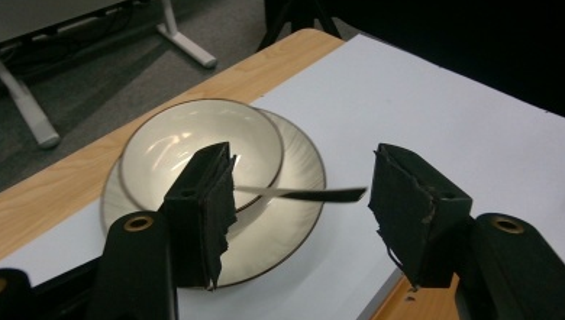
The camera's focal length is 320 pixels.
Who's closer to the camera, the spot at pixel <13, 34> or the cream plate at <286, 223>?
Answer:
cream plate at <286, 223>
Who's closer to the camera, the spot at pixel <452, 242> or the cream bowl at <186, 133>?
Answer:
spot at pixel <452, 242>
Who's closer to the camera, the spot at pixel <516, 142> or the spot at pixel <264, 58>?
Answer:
spot at pixel <516, 142>
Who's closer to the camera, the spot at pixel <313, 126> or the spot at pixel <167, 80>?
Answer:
spot at pixel <313, 126>
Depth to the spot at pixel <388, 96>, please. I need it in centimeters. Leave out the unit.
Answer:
37.5
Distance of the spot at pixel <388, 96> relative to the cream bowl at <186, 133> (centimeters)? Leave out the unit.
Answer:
24.3
